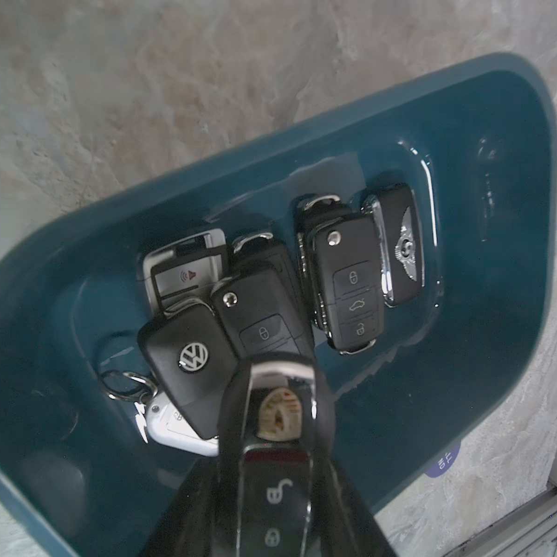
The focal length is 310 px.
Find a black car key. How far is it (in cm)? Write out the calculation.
Position in the image: (390, 204)
Edge pixels: (385, 189), (411, 299)
Apparent span = sqrt((411 - 385)**2 + (299 - 189)**2) = 113 px
Physical span ~ 6.2 cm
Depth = focal length * physical span / apparent span = 310 * 6.2 / 113 = 17.0 cm
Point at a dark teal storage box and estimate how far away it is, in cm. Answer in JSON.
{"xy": [457, 130], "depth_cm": 16.4}
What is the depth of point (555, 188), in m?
0.153
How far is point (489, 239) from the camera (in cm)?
18.6
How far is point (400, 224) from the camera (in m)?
0.171
